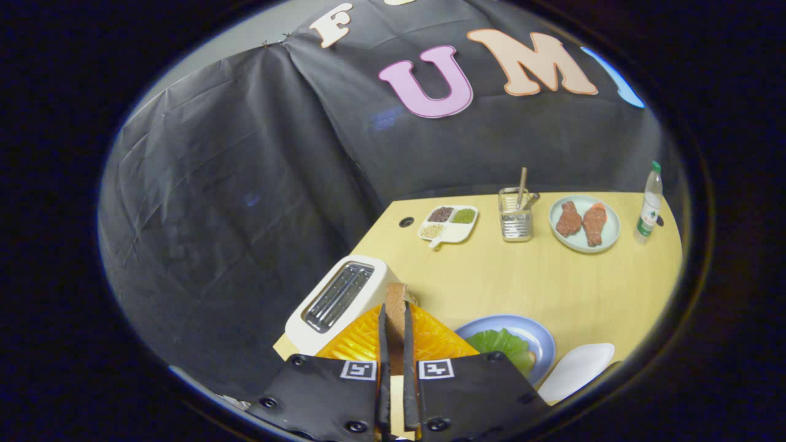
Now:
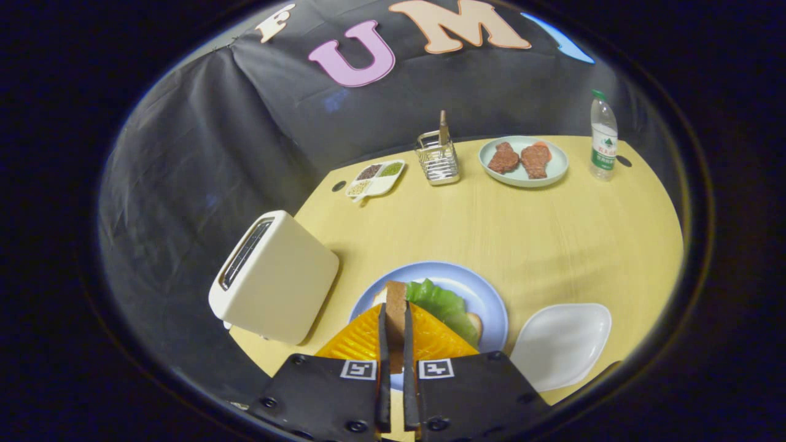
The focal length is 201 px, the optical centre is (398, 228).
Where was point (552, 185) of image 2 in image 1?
[604, 251]
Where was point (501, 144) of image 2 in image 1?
[567, 203]
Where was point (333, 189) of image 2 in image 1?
[400, 224]
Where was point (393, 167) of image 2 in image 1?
[466, 214]
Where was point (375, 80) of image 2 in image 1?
[450, 114]
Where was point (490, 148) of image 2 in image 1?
[558, 207]
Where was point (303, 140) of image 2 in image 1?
[368, 166]
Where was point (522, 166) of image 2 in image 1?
[583, 229]
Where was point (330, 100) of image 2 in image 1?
[400, 128]
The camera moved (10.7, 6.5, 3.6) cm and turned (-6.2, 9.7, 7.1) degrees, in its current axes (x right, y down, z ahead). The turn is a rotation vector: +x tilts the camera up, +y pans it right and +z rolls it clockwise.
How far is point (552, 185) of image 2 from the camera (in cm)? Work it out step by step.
Match in image 1: (604, 251)
Lens distortion: too large to triangulate
Estimated depth ≈ 30.7 cm
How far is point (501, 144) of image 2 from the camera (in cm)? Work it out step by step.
Match in image 1: (567, 203)
Lens distortion: too large to triangulate
Estimated depth ≈ 42.3 cm
